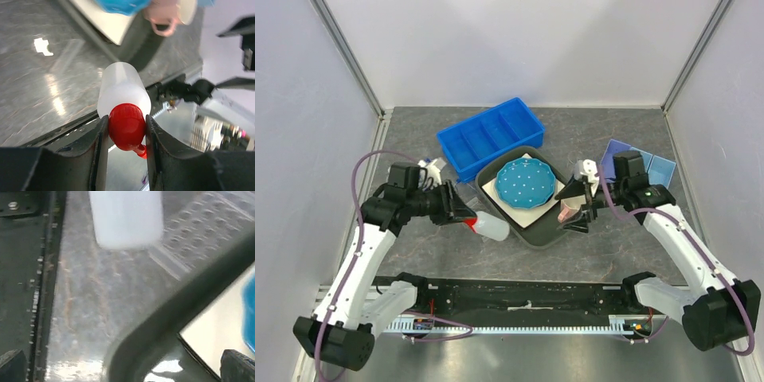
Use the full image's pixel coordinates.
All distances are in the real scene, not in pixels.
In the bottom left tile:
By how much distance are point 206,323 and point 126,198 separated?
0.483 feet

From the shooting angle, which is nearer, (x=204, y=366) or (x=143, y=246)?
(x=143, y=246)

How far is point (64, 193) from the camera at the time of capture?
0.52 m

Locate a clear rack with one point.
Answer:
[208,226]

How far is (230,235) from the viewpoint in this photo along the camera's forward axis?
40.1 centimetres

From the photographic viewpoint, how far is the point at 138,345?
13.47 inches

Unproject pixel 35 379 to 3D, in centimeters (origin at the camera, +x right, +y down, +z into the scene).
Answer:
(-10.2, 10.2, 37.6)

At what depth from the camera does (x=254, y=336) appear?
30.4cm

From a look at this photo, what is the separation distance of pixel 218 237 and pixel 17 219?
277mm

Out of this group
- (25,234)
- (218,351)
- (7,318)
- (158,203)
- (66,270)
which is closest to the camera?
(158,203)

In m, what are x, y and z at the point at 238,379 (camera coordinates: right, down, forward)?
(0.042, 0.035, 0.127)

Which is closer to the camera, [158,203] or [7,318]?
[158,203]

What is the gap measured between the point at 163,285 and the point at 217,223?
97 mm

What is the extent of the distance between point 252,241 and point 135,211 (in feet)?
0.51

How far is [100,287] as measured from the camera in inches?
16.66

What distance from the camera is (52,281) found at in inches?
17.34

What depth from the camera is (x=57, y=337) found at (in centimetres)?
39.7

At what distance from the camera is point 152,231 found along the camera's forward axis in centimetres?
28.4
